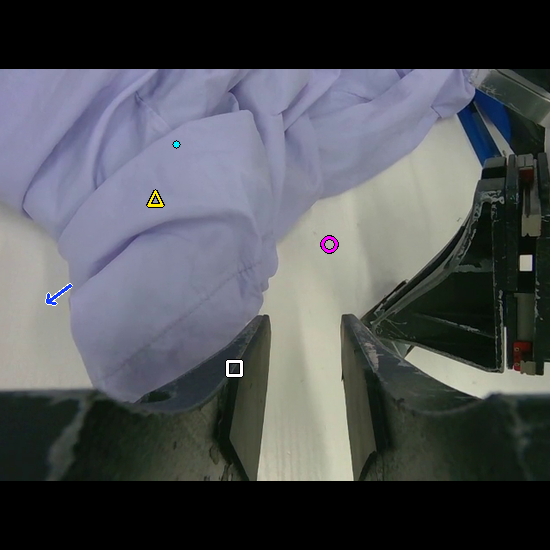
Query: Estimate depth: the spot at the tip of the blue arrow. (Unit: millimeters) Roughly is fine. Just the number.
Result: 204
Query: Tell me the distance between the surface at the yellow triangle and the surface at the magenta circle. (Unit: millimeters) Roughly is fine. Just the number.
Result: 150
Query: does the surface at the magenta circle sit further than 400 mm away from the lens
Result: No
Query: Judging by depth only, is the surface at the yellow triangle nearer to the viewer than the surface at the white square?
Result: No
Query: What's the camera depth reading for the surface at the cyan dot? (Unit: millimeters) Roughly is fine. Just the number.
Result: 176
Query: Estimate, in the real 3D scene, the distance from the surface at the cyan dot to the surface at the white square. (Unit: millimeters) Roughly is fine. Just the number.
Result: 124
